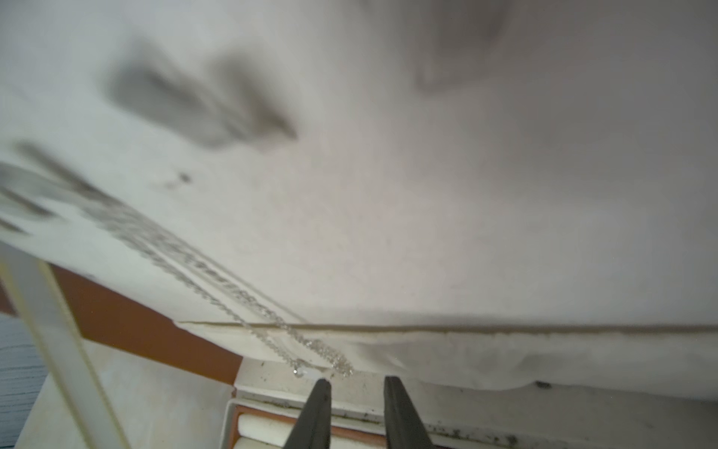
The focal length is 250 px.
**Tell me the distance between the camera and pixel 182,379.**
about 26 centimeters

**I'd like to know which is nearer the camera: pixel 225,408 or pixel 418,428.**
pixel 418,428

**Answer this for the image: pixel 161,428 closer to the camera than pixel 64,257? Write 1 for yes and 0 for no.**
0

**So how far away from us is pixel 66,242 in this picture?**
about 7 centimeters

**Kindly provide the distance between pixel 156,283 and pixel 64,257.**
about 3 centimeters

**Pixel 156,283 — depth?**
about 9 centimeters

**What's the distance between pixel 66,242 and pixel 161,428?**
about 28 centimeters

